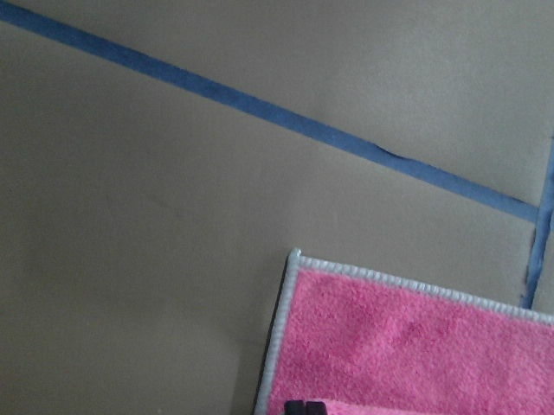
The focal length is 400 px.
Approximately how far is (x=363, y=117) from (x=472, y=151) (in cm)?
6.9

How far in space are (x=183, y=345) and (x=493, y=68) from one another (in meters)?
0.239

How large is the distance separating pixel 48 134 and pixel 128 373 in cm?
12.2

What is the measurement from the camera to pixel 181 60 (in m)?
0.211

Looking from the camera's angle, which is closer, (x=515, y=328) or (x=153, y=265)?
(x=153, y=265)

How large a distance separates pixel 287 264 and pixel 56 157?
0.125 meters

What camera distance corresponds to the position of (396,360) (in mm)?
209

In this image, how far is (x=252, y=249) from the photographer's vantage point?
207 mm

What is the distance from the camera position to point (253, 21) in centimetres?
22.0

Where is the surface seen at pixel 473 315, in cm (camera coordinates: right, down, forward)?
(10.8, 5.8, 22.0)

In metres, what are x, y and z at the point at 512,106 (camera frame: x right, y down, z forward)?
(0.143, -0.063, 0.244)

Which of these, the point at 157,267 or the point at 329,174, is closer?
the point at 157,267

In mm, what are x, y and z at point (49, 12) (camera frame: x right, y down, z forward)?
(-115, -100, 203)

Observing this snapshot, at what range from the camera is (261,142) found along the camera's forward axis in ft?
0.701

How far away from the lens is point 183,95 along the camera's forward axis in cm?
20.9

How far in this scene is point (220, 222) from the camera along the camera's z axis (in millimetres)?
205

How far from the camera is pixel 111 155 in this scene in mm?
200

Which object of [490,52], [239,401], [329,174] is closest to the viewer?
[239,401]

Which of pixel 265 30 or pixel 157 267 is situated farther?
pixel 265 30

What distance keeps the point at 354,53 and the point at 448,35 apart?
0.062m

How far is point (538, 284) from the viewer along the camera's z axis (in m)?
0.233

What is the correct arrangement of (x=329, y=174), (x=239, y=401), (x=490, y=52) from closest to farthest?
(x=239, y=401) < (x=329, y=174) < (x=490, y=52)

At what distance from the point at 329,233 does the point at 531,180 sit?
13.0cm
